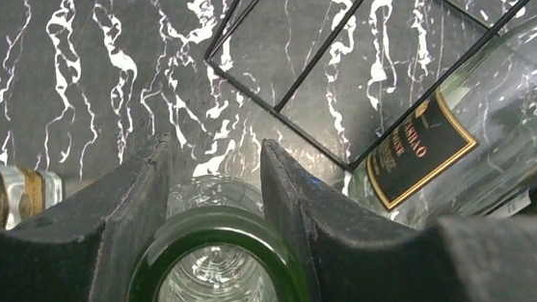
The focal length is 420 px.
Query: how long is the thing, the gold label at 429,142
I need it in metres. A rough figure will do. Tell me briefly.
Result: 0.08 meters or so.
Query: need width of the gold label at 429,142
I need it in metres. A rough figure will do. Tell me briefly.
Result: Something like 0.04 meters.
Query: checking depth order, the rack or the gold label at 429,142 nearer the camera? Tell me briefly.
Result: That's the gold label.
